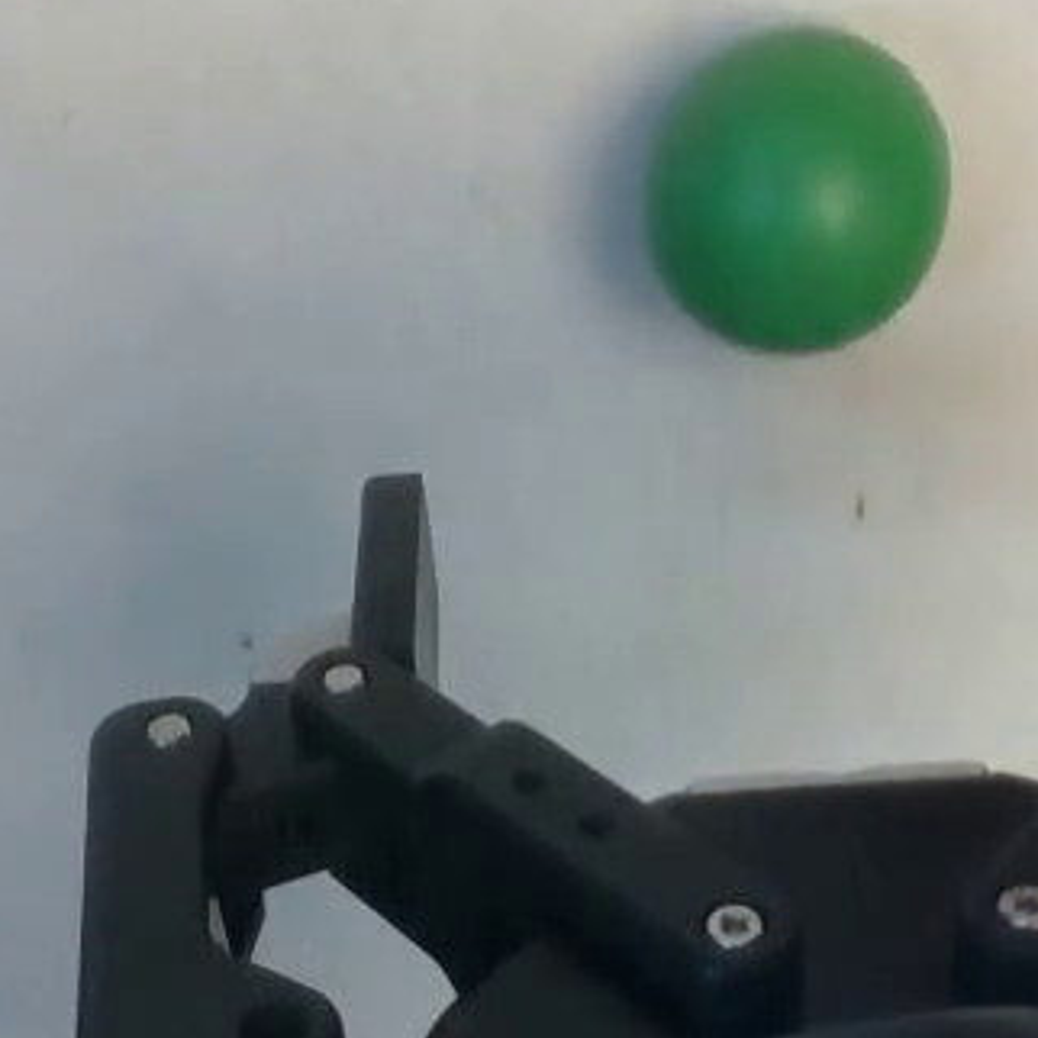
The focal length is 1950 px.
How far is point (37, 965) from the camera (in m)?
0.420
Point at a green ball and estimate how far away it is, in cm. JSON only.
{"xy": [801, 153], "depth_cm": 25.7}
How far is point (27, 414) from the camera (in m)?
0.333
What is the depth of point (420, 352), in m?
0.324
